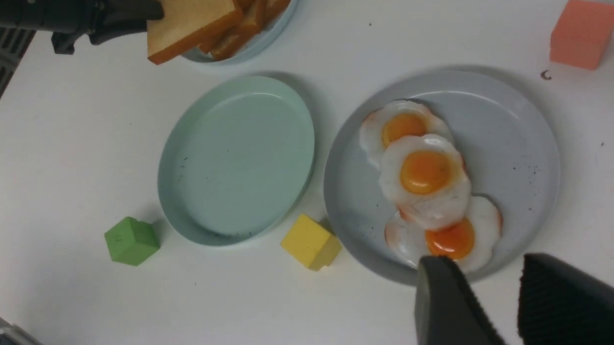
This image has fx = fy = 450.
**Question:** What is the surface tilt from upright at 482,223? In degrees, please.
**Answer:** 85

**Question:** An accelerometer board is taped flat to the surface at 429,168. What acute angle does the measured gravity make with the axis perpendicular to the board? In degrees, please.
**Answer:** 9

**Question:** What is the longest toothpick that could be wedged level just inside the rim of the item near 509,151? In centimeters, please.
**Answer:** 18

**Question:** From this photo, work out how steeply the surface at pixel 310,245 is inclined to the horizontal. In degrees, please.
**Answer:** 0

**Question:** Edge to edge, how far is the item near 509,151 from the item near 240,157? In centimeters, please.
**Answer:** 3

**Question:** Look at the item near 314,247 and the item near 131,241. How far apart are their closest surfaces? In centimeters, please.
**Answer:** 16

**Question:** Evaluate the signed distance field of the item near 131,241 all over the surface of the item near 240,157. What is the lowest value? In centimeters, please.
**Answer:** 3

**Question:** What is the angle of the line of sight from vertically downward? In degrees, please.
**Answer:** 32

